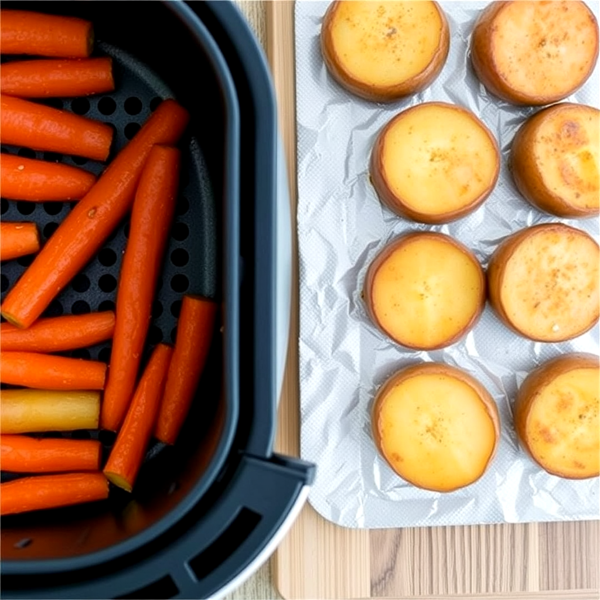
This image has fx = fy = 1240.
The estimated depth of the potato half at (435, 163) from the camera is 0.56 meters.
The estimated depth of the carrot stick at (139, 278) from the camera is 0.56 meters.
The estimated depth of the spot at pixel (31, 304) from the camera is 0.56 meters.
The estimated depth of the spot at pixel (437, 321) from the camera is 0.57 meters.
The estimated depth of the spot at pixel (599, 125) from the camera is 0.57 meters.
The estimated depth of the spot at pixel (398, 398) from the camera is 0.56 meters.
